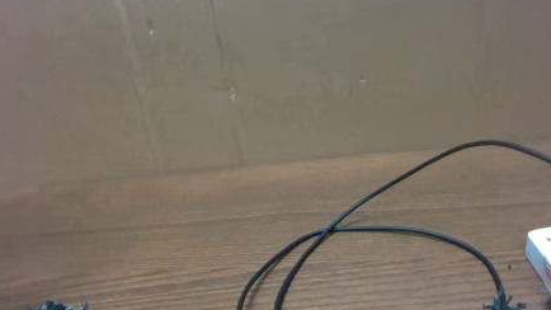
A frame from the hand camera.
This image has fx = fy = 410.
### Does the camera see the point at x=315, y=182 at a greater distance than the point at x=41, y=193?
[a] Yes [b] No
b

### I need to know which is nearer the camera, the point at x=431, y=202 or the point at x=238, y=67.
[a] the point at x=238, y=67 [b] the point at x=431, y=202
b

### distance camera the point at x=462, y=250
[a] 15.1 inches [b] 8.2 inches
a

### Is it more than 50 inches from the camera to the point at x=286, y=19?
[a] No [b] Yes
a

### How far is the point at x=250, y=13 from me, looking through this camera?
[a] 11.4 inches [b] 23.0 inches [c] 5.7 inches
b

